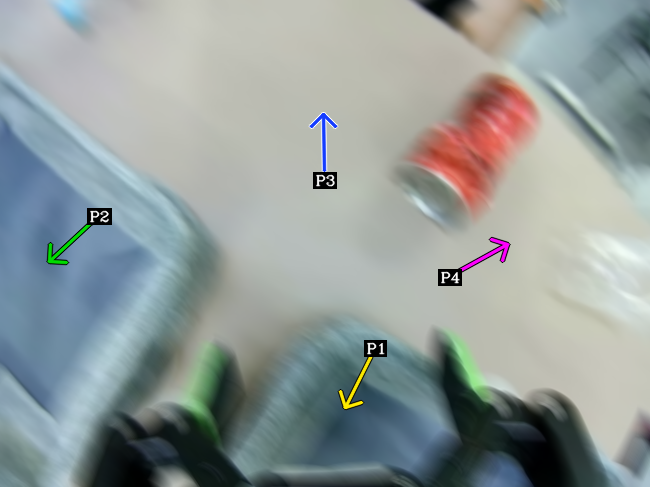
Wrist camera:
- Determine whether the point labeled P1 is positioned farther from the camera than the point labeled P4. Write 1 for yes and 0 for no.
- 0
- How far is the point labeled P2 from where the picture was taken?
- Depth: 8.7 inches.
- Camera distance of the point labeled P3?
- Estimated at 10.5 inches.
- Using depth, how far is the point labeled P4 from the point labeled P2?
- Roughly 13.9 inches in a straight line.
